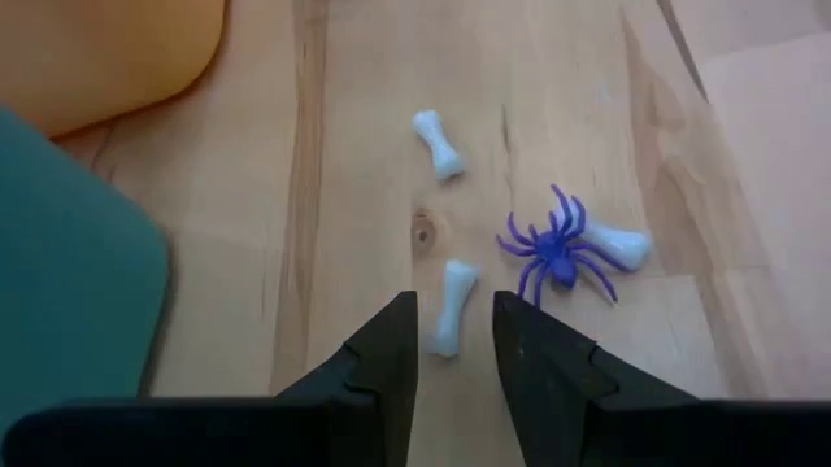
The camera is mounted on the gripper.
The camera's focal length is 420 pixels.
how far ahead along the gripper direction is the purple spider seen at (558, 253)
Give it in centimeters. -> roughly 0.5 cm
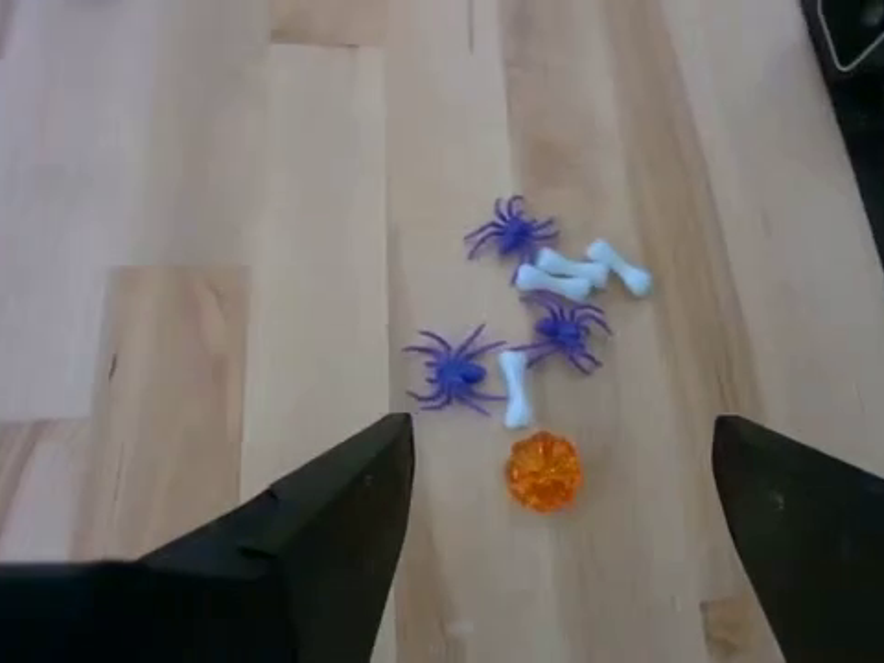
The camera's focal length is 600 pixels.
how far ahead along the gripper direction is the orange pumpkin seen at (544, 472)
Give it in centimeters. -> roughly 5.5 cm
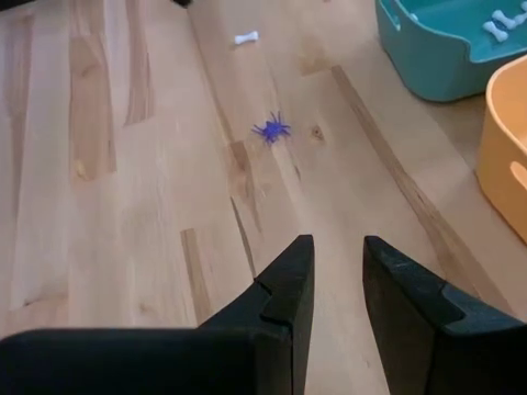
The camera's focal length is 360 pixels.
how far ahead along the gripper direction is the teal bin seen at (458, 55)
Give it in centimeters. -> roughly 15.9 cm
